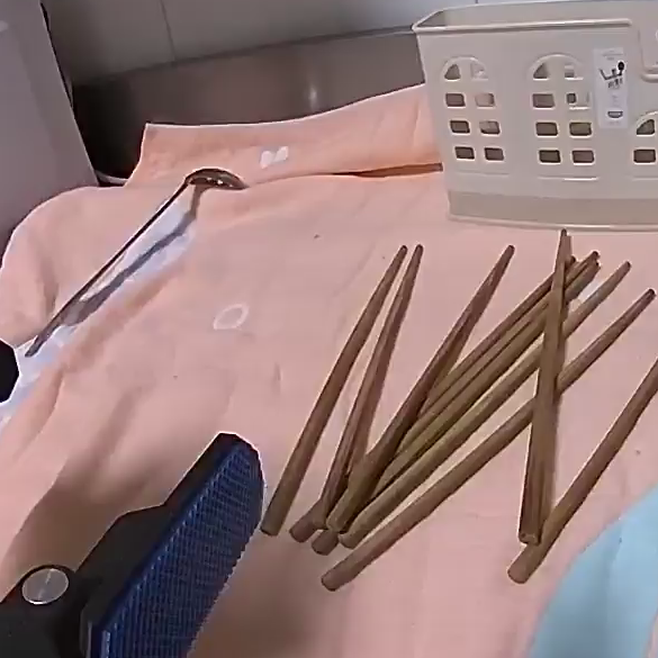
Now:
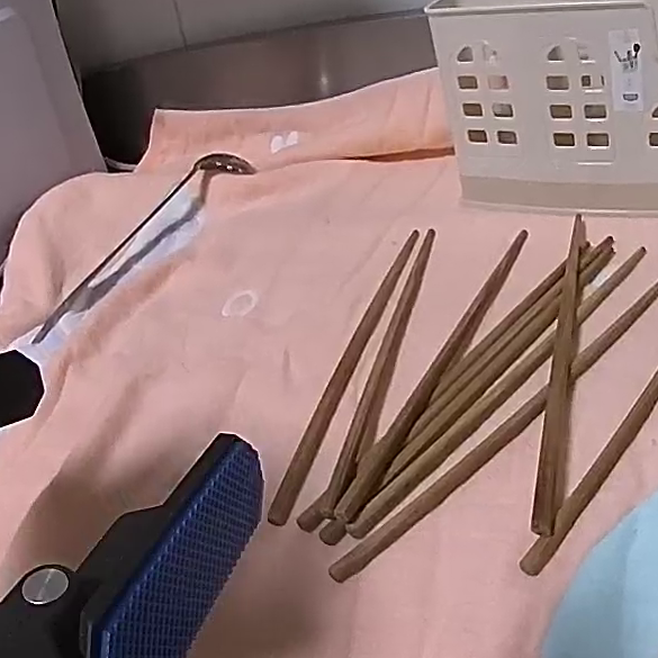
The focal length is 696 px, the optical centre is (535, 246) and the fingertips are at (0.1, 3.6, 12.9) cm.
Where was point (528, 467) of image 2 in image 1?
[515, 477]
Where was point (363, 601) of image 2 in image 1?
[354, 609]
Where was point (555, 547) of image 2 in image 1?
[542, 555]
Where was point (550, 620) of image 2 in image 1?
[536, 627]
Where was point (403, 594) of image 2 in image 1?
[392, 602]
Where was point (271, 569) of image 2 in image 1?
[265, 577]
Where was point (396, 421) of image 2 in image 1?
[386, 433]
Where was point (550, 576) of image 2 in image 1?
[537, 584]
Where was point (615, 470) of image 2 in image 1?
[601, 479]
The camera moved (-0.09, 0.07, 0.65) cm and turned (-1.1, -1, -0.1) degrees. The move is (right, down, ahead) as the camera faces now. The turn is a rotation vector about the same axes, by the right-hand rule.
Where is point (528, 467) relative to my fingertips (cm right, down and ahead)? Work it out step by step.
Same point in image 1: (515, 477)
Lens distortion: small
Without the rotation = (515, 477) rotated by (1.1, 1, 0.1) degrees = (527, 462)
Parallax in y = 462 - 467 = -5 px, too small to triangulate
Depth ≈ 28.6 cm
Right of the camera ≈ -0.3 cm
Down from the camera ≈ 9.4 cm
From the fingertips = (right, down, depth) - fingertips = (-0.3, 9.4, 28.6) - (0.1, 3.6, 12.9) = (-0.4, 5.8, 15.7) cm
Between the fingers? no
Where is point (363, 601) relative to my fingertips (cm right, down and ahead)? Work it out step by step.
Same point in image 1: (354, 609)
Lens distortion: too large to triangulate
Depth ≈ 23.4 cm
Right of the camera ≈ -6.5 cm
Down from the camera ≈ 13.5 cm
From the fingertips = (right, down, depth) - fingertips = (-6.5, 13.5, 23.4) - (0.1, 3.6, 12.9) = (-6.6, 9.9, 10.5) cm
Between the fingers? no
